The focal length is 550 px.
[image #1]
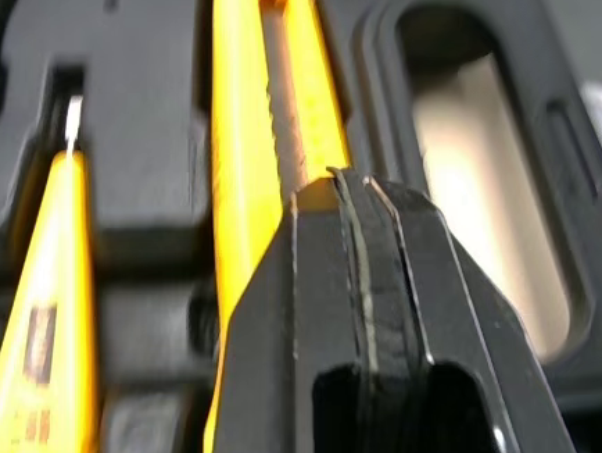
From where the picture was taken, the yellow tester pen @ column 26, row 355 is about 9.5 cm away.
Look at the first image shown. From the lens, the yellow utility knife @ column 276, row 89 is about 12.3 cm away.
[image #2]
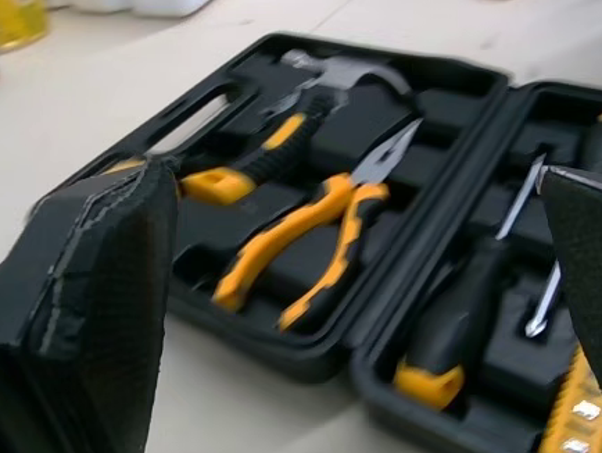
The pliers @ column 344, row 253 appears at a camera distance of 24.3 cm.
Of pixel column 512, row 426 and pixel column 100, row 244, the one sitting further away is pixel column 512, row 426.
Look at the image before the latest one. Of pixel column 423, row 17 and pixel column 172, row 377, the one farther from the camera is pixel column 423, row 17.
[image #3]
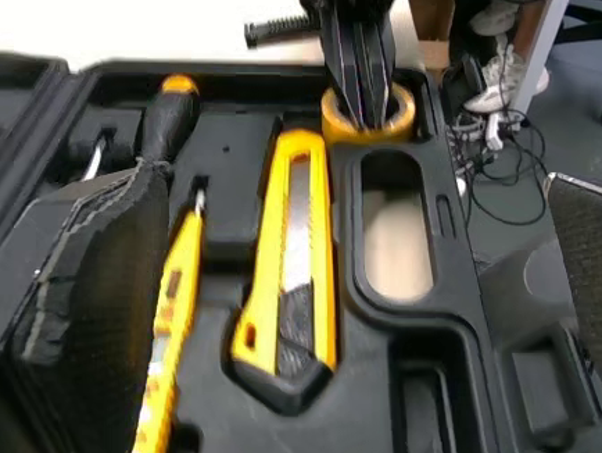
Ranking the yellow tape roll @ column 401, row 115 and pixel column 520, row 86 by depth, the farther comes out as pixel column 520, row 86.
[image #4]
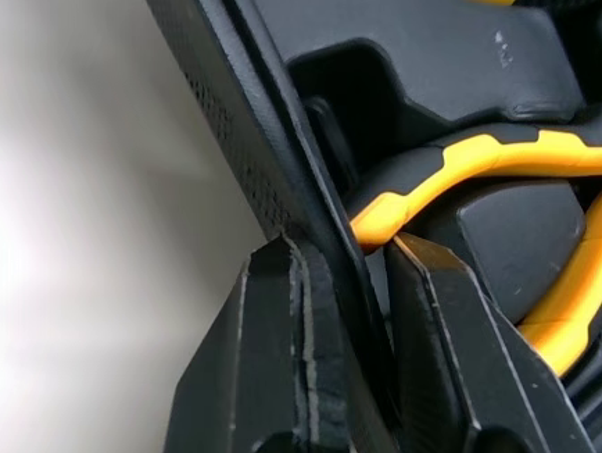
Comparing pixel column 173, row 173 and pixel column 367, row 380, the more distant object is pixel column 173, row 173.
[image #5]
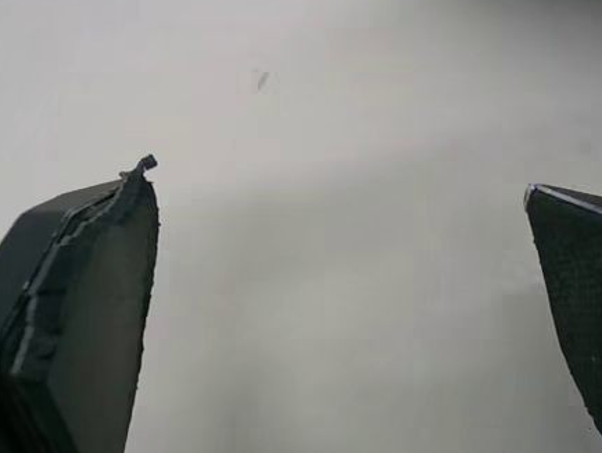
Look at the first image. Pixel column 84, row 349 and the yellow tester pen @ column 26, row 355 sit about 0.9 cm from each other.
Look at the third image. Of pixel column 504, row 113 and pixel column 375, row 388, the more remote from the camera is pixel column 504, row 113.
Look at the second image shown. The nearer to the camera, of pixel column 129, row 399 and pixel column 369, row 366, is pixel column 129, row 399.
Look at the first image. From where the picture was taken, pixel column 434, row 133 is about 14.4 cm away.
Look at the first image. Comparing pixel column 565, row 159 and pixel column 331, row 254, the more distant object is pixel column 565, row 159.
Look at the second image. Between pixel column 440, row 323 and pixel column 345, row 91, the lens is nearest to pixel column 440, row 323.
